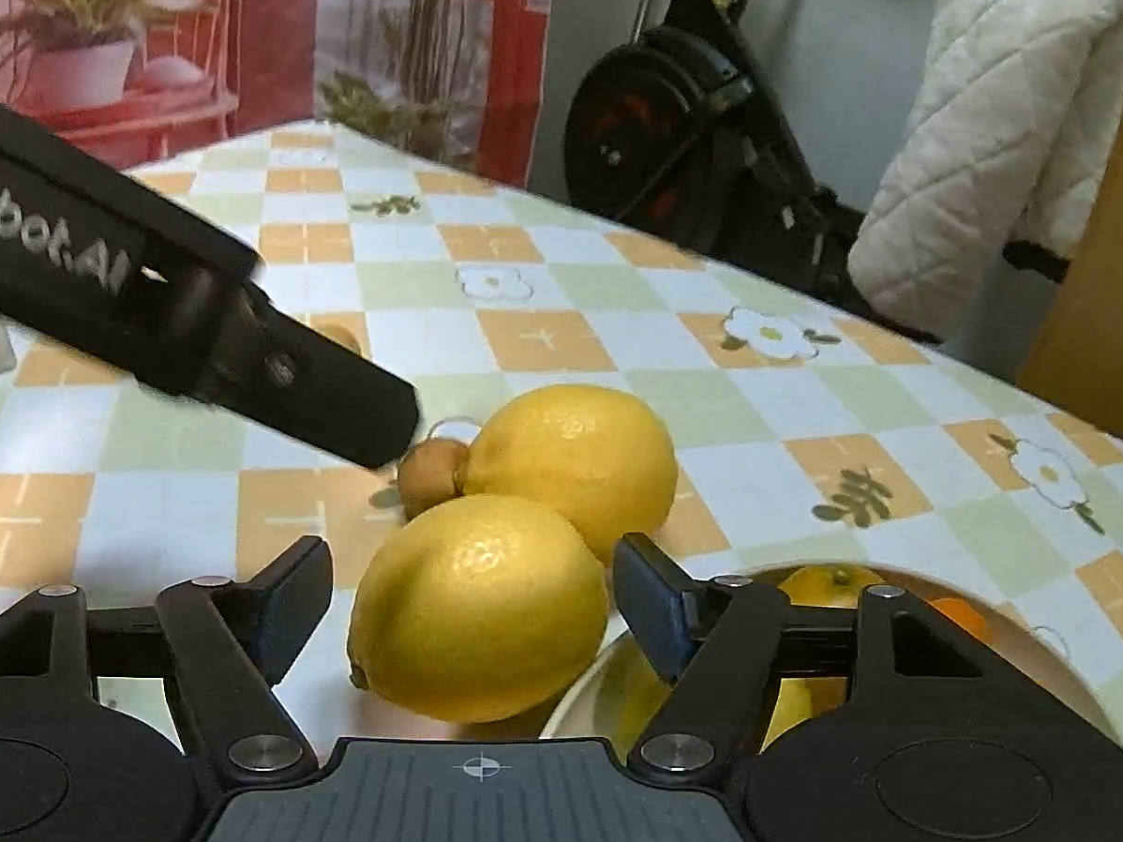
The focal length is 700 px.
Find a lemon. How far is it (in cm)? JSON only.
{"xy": [482, 610], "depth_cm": 14.9}
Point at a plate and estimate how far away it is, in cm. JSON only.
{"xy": [591, 707], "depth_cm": 15.2}
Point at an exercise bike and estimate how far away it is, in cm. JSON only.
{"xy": [680, 144], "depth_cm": 112.7}
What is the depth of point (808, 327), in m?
0.376
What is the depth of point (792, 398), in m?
0.312
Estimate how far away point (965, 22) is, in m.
0.556
